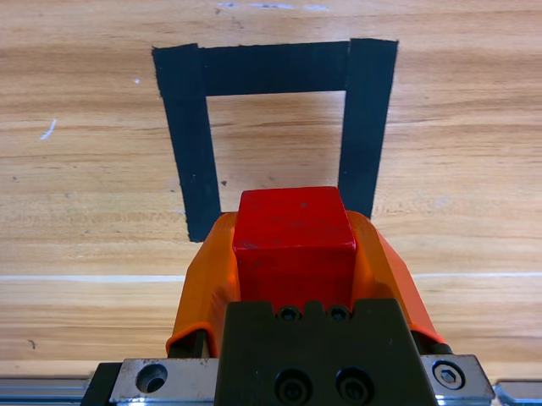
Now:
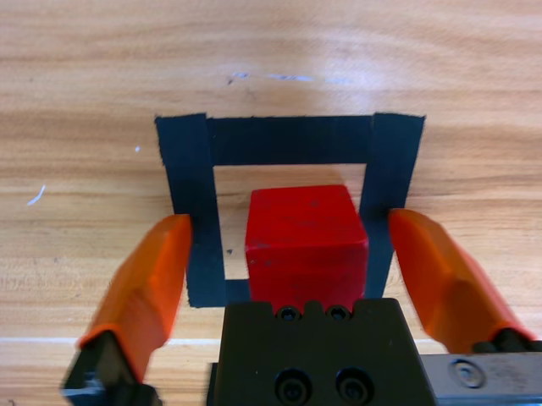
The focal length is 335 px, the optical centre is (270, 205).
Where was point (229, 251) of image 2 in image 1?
[224, 183]
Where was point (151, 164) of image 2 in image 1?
[149, 96]
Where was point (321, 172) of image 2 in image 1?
[304, 99]
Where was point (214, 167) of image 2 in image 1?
[207, 97]
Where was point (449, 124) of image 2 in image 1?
[421, 49]
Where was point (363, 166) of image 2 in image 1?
[343, 93]
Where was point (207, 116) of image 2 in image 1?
[199, 46]
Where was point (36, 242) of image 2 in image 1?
[49, 177]
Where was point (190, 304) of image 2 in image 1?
[190, 239]
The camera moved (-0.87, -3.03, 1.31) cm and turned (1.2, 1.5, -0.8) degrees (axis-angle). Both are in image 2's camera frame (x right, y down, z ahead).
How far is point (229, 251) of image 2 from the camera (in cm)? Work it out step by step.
Same point in image 1: (224, 183)
Lens distortion: small
Without the rotation = (224, 183) rotated by (-1.2, -1.5, 0.8) degrees = (215, 189)
Shift in y = 189 - 251 = -62 px
Pixels from centre = 189 - 205 = -16 px
Depth = (focal length * move down - pixels from centre * move ahead) / shift = (335 * (-3.03) - (-16) * 1.31) / (-62) = (-1015.05 - (-20.96)) / (-62) = -994.09 / (-62) = 16.0 cm
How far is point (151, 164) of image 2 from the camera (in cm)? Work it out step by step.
Same point in image 1: (149, 96)
Lens distortion: small
Without the rotation = (149, 96) rotated by (-1.2, -1.5, 0.8) degrees = (141, 101)
Shift in y = 101 - 164 = -63 px
Pixels from centre = 101 - 205 = -104 px
Depth = (focal length * move down - pixels from centre * move ahead) / shift = (335 * (-3.03) - (-104) * 1.31) / (-63) = (-1015.05 - (-136.24)) / (-63) = -878.81 / (-63) = 13.9 cm
